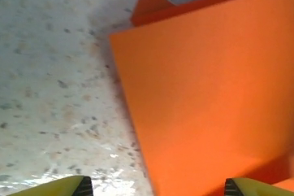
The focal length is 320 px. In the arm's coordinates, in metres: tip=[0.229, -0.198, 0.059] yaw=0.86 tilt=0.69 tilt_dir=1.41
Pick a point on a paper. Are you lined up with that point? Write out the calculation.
Paper: pixel (219, 100)
Going straight down, the gripper lands at: (90, 142)
Offset right in the image ~ 0.058 m
Offset up in the image ~ 0.014 m
Image right, in the arm's axes = (cos(yaw), sin(yaw)) = (cos(0.86), sin(0.86)) = (0.652, 0.758)
Image up, in the arm's axes = (-sin(yaw), cos(yaw)) = (-0.758, 0.652)
Move = offset right * image right + offset up * image up = 0.058 * (0.652, 0.758) + 0.014 * (-0.758, 0.652) = (0.027, 0.053) m
Target = tip + move = (0.229, -0.198) + (0.027, 0.053) = (0.256, -0.145) m
Length of the move = sqrt(0.027**2 + 0.053**2) = 0.059 m
Lined up (within 0.02 m)? 0.059 >= 0.02, so no
